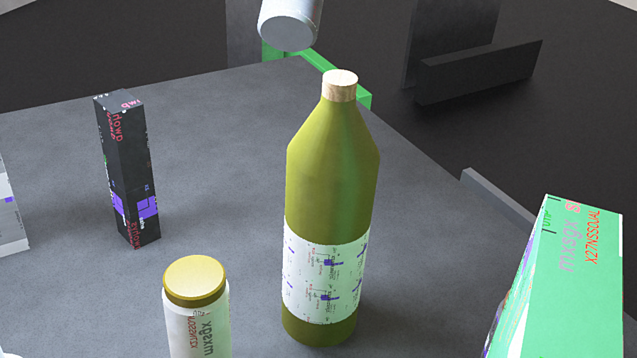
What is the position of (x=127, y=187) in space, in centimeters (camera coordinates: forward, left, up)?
(70.0, 22.8, -1.0)

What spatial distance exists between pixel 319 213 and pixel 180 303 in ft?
0.484

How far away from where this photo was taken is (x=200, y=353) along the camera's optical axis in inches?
21.76

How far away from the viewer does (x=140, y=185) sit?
0.713m

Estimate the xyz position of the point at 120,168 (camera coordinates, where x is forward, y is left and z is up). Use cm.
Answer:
(68.4, 23.1, 1.2)

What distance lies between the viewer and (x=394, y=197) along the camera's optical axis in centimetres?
88.1

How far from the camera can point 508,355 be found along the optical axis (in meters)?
0.359

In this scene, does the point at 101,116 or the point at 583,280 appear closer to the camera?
the point at 583,280

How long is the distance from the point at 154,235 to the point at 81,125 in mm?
332

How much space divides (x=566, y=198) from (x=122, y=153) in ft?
7.229

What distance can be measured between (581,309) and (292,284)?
0.329 metres

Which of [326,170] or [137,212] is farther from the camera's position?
[137,212]

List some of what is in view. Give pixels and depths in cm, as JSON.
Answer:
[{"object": "bottle", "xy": [328, 216], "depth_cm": 54.0}, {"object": "jar", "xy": [197, 308], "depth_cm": 52.2}, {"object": "box", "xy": [128, 165], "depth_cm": 68.6}]

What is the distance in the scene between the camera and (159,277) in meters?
0.724

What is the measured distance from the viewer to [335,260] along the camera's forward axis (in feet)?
1.884

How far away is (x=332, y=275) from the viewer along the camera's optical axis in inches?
23.11

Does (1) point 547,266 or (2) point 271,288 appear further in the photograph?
(2) point 271,288

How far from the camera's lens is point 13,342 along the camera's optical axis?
63.5 cm
